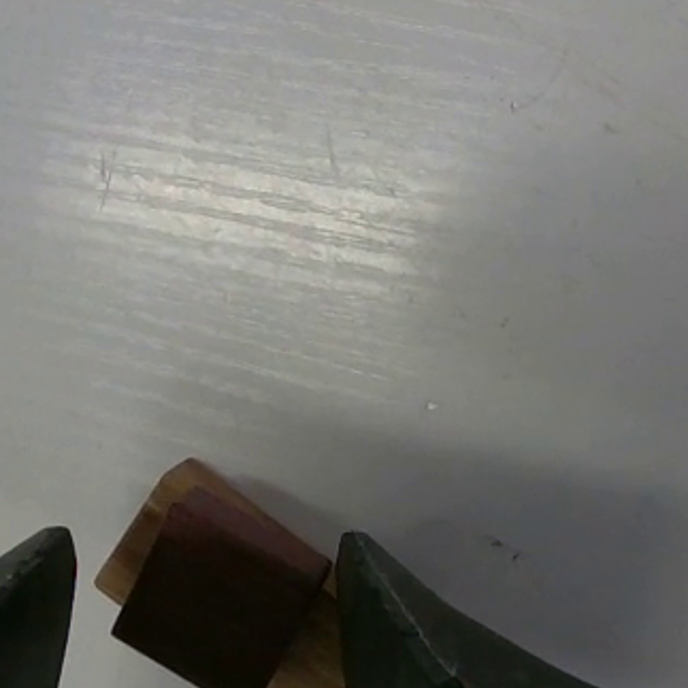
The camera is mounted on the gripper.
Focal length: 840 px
**Question:** How big is the sideways gap from the hand to the reddish-brown block near (226, 588), and which way? Answer in a sentence.
**Answer:** My estimate is 0.5 centimetres to the right.

